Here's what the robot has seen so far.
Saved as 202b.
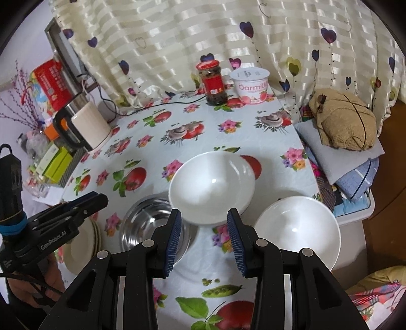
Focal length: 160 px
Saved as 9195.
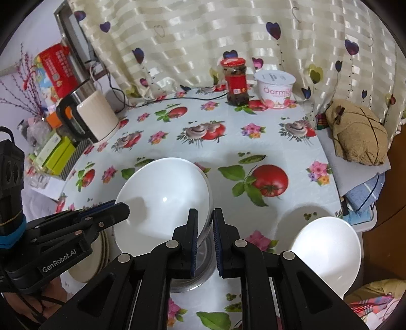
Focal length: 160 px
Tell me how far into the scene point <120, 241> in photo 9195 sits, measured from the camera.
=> 133 mm
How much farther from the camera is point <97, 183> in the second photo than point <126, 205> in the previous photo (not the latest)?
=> 56 mm
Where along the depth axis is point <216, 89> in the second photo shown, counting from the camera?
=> 501 mm
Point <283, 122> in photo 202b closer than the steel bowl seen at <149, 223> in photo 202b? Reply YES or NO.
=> NO
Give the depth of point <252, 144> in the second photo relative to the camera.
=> 312 mm
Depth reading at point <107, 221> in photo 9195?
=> 124 mm
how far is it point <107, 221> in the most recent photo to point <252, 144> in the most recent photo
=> 290 mm
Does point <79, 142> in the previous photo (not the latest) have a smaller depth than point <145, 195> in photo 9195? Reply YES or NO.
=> NO
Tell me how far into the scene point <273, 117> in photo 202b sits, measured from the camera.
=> 344 mm
